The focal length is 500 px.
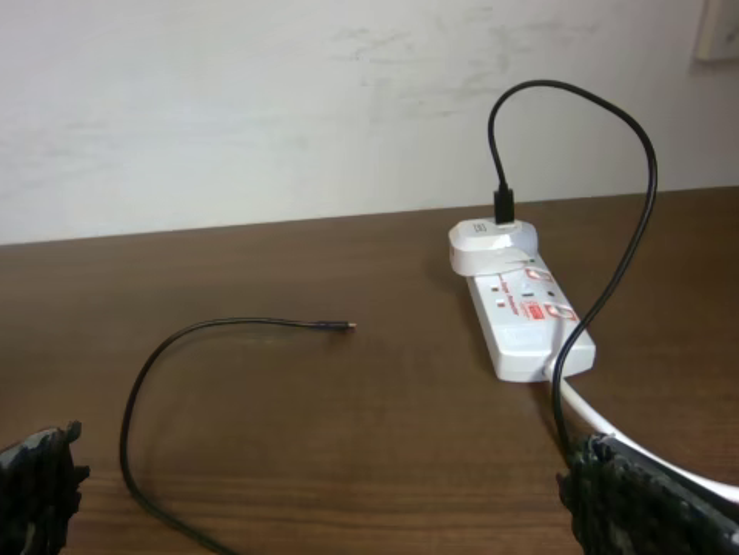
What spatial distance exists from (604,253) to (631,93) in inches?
7.54

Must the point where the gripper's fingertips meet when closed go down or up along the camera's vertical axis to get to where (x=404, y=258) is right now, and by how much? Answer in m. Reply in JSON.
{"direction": "up", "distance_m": 0.054}

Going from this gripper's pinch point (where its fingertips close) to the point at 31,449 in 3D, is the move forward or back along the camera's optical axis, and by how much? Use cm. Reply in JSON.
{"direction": "back", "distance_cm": 1.8}

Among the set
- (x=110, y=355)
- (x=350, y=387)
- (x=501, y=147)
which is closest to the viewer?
(x=350, y=387)

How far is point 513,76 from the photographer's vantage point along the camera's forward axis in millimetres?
550

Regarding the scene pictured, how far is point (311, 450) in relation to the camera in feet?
1.025

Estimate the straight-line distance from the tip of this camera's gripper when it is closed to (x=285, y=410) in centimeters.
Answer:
26.0

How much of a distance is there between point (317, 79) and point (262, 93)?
0.064m

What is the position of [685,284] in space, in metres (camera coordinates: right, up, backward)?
(0.265, -0.006, -0.449)

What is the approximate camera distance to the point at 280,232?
0.604 metres

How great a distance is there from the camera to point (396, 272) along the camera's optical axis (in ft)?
1.647

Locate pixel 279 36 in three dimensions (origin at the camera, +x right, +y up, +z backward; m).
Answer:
(-0.096, 0.257, -0.523)

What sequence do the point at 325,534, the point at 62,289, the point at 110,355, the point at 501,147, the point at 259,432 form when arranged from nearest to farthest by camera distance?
1. the point at 325,534
2. the point at 259,432
3. the point at 110,355
4. the point at 62,289
5. the point at 501,147

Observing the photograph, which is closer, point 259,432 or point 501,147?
point 259,432

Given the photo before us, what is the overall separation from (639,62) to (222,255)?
490 mm

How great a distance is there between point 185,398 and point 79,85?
1.350 ft

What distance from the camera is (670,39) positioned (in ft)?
1.761

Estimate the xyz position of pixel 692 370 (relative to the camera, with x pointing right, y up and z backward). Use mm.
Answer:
(214, -62, -357)

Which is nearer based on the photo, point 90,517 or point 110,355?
point 90,517

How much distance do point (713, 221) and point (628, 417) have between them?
1.059ft

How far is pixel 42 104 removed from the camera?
550 millimetres

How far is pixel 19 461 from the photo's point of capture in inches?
2.87

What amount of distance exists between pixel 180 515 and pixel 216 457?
1.68 inches

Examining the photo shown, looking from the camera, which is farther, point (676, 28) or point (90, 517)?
point (676, 28)

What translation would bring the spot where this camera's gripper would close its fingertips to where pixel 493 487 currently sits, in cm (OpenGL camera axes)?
(7.8, -8.2, -19.0)

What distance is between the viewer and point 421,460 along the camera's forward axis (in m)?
0.302

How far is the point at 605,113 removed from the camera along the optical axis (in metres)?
0.574
